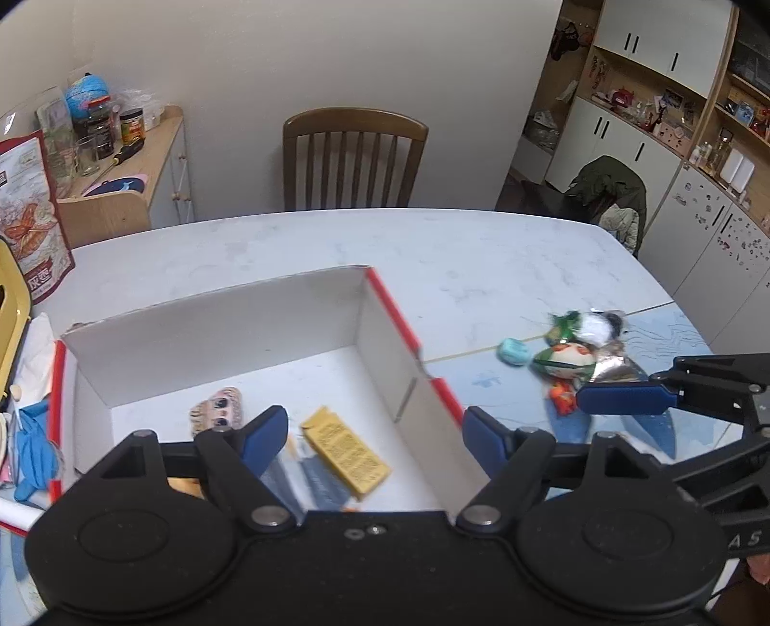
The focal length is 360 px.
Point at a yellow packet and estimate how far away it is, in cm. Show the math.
Location: (346, 450)
Edges: (327, 465), (359, 437)
Span in pixels = √((359 - 327)² + (465 - 437)²) = 43 px
True span ≈ 3.4 cm
Depth = focal length · true span / span in pixels = 360 · 3.4 / 43 = 28.5 cm
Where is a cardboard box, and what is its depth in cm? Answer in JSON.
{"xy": [390, 308], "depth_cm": 28.4}
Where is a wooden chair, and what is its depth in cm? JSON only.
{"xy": [354, 159], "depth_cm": 107.2}
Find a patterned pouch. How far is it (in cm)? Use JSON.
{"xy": [219, 405], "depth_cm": 27.4}
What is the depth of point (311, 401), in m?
0.332
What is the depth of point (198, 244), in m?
0.456
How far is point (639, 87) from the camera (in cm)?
164.9
